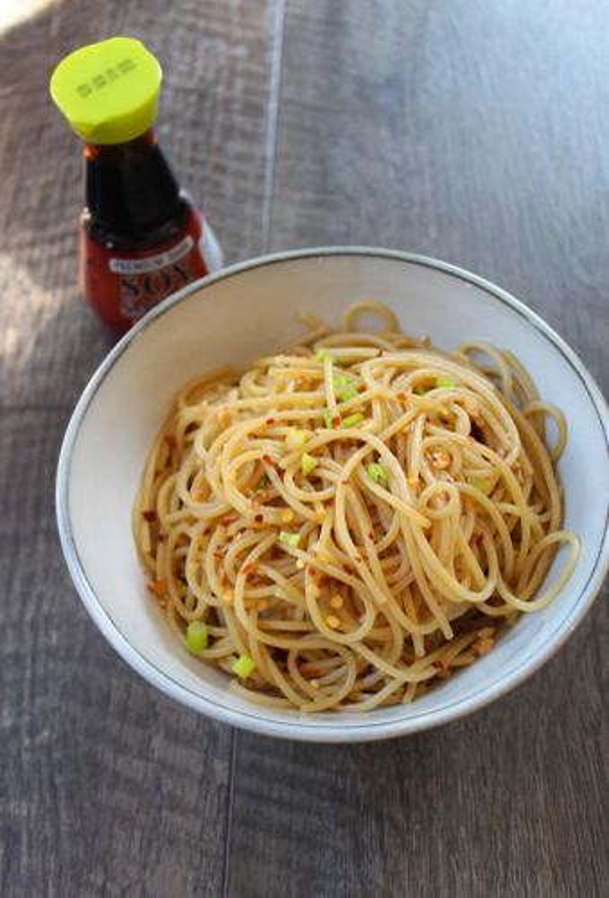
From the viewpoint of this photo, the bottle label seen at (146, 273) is 514 mm away.
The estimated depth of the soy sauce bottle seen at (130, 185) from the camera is 496 mm.
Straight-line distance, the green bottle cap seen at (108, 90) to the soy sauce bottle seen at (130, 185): 37 mm.
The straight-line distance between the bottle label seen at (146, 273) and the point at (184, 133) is 124 mm.
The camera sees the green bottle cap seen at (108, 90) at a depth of 472 mm.
